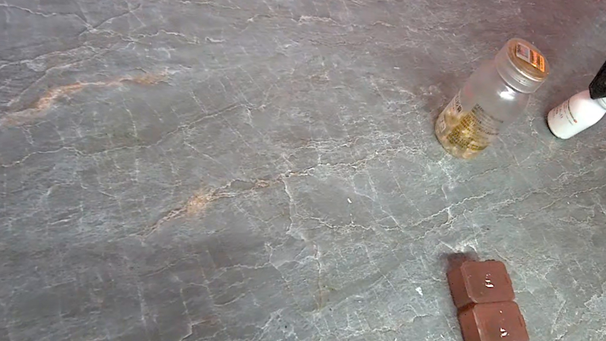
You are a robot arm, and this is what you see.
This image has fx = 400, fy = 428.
With the camera unmoved, the horizontal direction the white bottle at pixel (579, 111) must move in to be centred is left.
As the camera sees it, getting the white bottle at pixel (579, 111) to the lid at pixel (520, 62) takes a move of 11 cm to the left, 1 cm up and 11 cm back.
